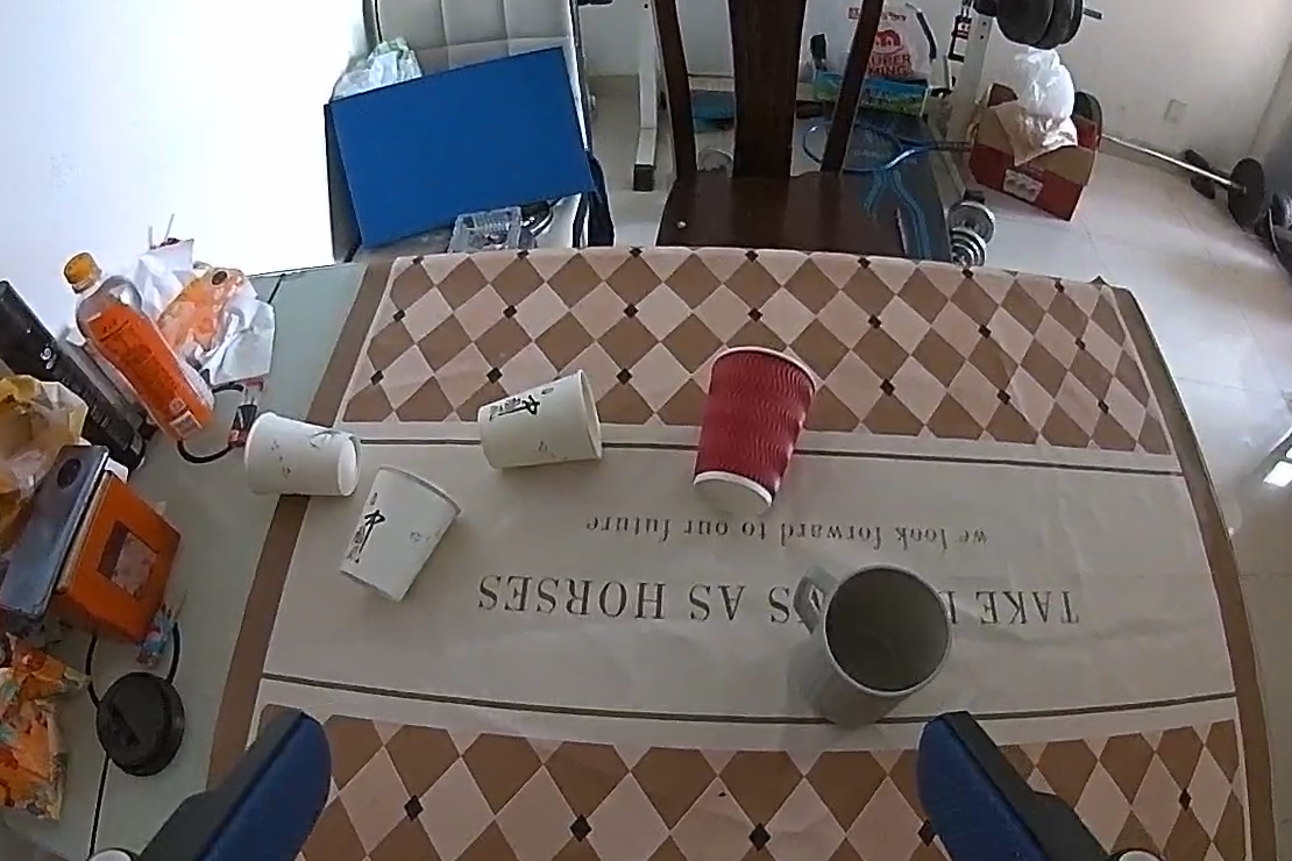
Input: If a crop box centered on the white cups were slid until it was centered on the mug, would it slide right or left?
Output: Right
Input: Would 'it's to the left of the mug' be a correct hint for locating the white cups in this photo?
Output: Yes
